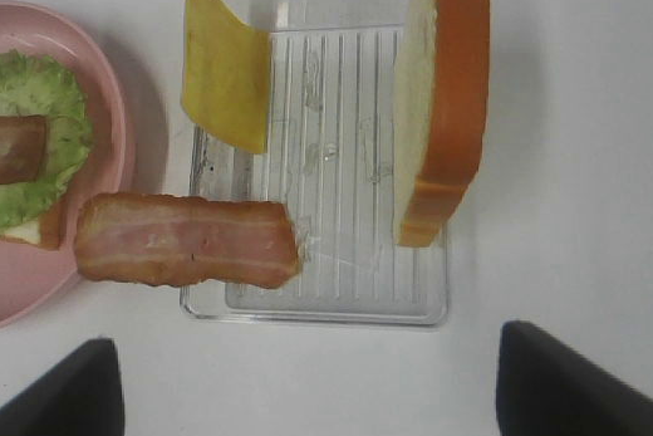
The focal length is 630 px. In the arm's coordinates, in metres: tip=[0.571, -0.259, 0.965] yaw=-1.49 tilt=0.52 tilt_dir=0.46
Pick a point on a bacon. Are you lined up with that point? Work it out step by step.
Bacon: pixel (187, 240)
Where the gripper would land: (376, 315)
Offset right in the image ≈ -0.088 m
Offset up in the image ≈ 0.038 m
Image right, in the arm's axes = (cos(yaw), sin(yaw)) = (cos(-1.49), sin(-1.49)) = (0.081, -0.997)
Image up, in the arm's axes = (-sin(yaw), cos(yaw)) = (0.997, 0.081)
Move = offset right · image right + offset up · image up = -0.088 · (0.081, -0.997) + 0.038 · (0.997, 0.081) = (0.031, 0.091) m
Goal = tip + move = (0.571, -0.259) + (0.031, 0.091) = (0.602, -0.168) m
Distance to move = √(0.031² + 0.091²) = 0.096 m
Lined up (within 0.02 m)? 0.096 ≥ 0.02, so no
